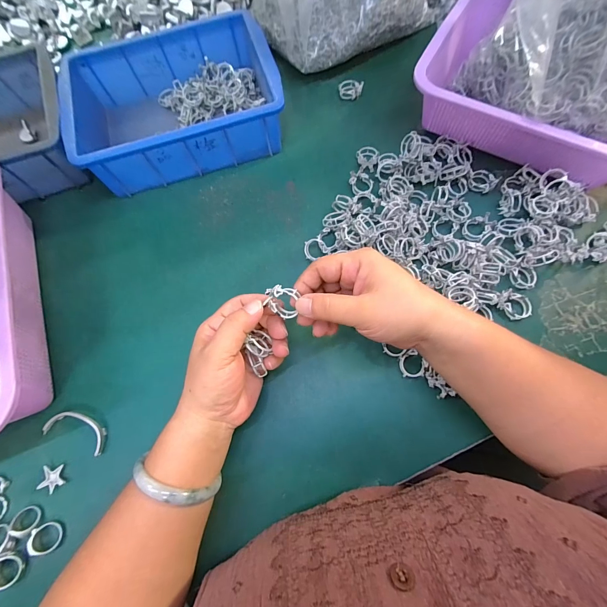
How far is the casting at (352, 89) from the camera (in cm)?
41.8
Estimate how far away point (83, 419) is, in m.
0.290
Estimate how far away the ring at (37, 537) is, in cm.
26.8
